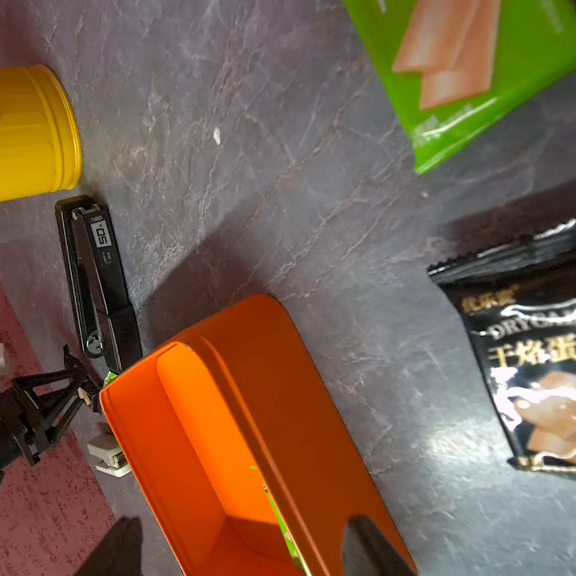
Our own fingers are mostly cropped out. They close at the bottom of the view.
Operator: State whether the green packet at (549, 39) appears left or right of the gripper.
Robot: Right
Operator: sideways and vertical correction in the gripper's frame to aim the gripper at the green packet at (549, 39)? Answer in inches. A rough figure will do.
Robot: Right 3 inches, up 4 inches
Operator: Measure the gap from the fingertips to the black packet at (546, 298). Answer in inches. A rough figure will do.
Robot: 4 inches
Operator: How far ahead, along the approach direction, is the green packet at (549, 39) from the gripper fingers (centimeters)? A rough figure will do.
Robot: 5 centimeters
